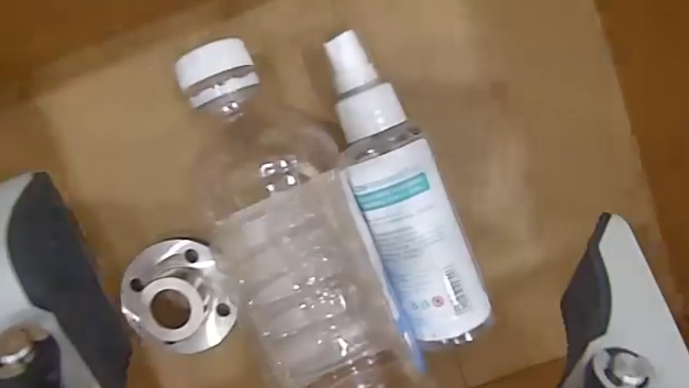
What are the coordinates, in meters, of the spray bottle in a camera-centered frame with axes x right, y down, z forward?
0.027, 0.003, 0.195
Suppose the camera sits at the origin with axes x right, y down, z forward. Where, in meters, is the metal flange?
-0.069, 0.050, 0.235
